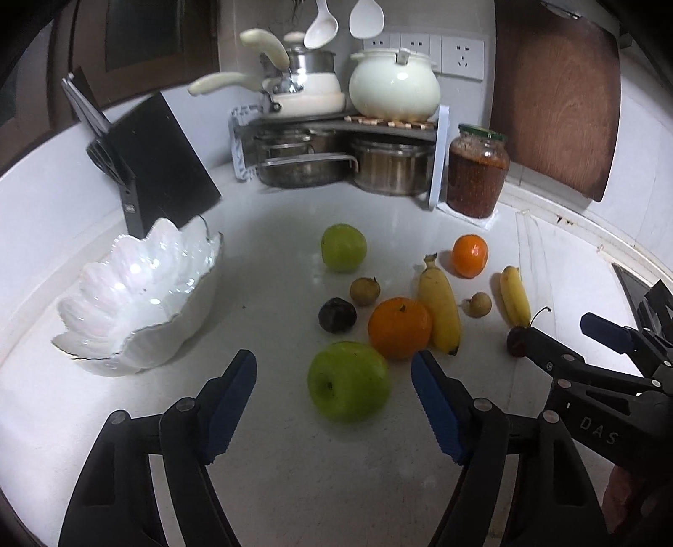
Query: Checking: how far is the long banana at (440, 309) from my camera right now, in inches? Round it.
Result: 8 inches
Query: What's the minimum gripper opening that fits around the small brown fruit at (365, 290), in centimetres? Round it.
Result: 3 centimetres
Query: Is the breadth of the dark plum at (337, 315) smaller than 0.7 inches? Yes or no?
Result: no
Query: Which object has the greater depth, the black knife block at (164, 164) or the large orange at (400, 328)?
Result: the black knife block
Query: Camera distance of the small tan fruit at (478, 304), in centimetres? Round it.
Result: 21 centimetres
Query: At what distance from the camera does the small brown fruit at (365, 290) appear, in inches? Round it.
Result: 9 inches
